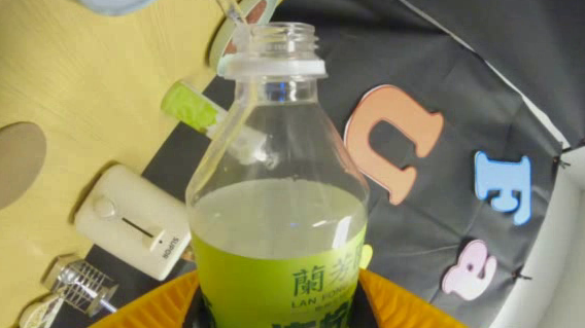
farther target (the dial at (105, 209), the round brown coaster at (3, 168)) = dial
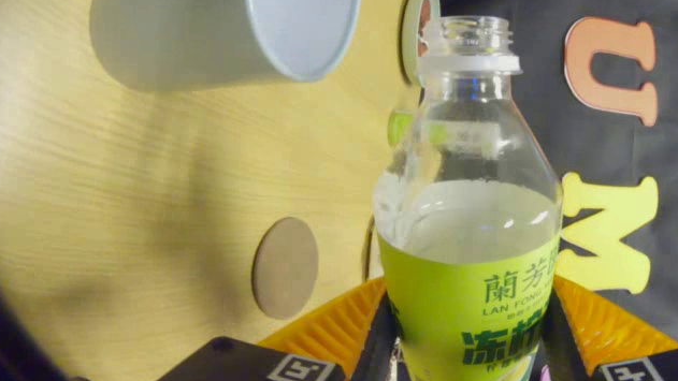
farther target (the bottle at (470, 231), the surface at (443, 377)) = surface at (443, 377)
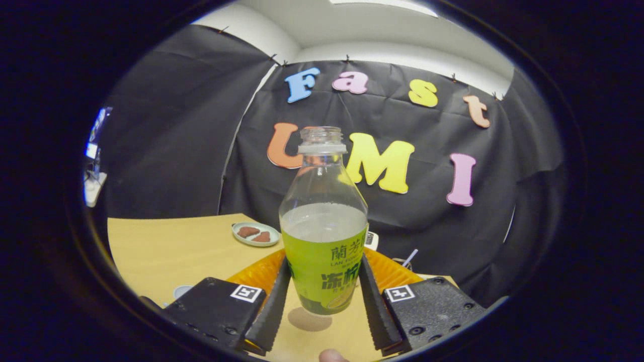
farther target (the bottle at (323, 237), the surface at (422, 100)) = surface at (422, 100)
